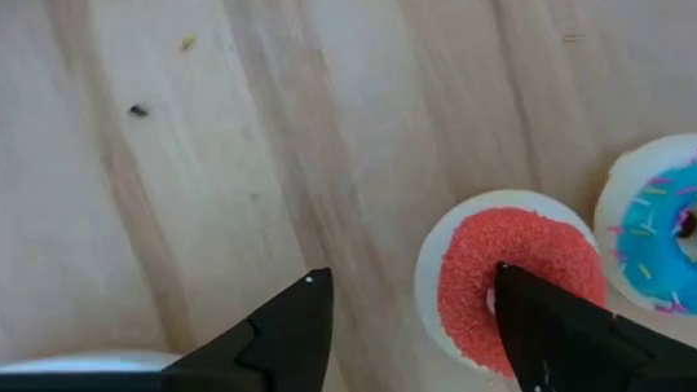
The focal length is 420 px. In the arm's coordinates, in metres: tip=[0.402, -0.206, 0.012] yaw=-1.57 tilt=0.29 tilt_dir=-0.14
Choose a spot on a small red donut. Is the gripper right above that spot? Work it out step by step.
Small red donut: at (470, 264)
Spot straight below the gripper: (407, 271)
Error right in the image ≈ 0.014 m
Error up in the image ≈ 0.004 m
Image right, in the arm's axes = (cos(yaw), sin(yaw)) = (cos(-1.57), sin(-1.57)) = (0.001, -1.000)
Image up, in the arm's axes = (-sin(yaw), cos(yaw)) = (1.000, 0.001)
Move = error right × image right + error up × image up = 0.014 × (0.001, -1.000) + 0.004 × (1.000, 0.001) = (0.004, -0.014) m
Goal = tip + move = (0.402, -0.206) + (0.004, -0.014) = (0.406, -0.220) m
Length of the move = √(0.004² + (-0.014)²) = 0.015 m
Lined up (within 0.02 m)? 0.015 < 0.02, so yes
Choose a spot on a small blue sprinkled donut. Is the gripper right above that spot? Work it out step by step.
Small blue sprinkled donut: at (691, 220)
Spot straight below the gripper: (407, 271)
Error right in the image ≈ 0.080 m
Error up in the image ≈ 0.014 m
Image right, in the arm's axes = (cos(yaw), sin(yaw)) = (cos(-1.57), sin(-1.57)) = (0.001, -1.000)
Image up, in the arm's axes = (-sin(yaw), cos(yaw)) = (1.000, 0.001)
Move = error right × image right + error up × image up = 0.080 × (0.001, -1.000) + 0.014 × (1.000, 0.001) = (0.014, -0.080) m
Goal = tip + move = (0.402, -0.206) + (0.014, -0.080) = (0.416, -0.286) m
Length of the move = √(0.014² + (-0.080)²) = 0.081 m
Lined up (within 0.02 m)? 0.081 ≥ 0.02, so no
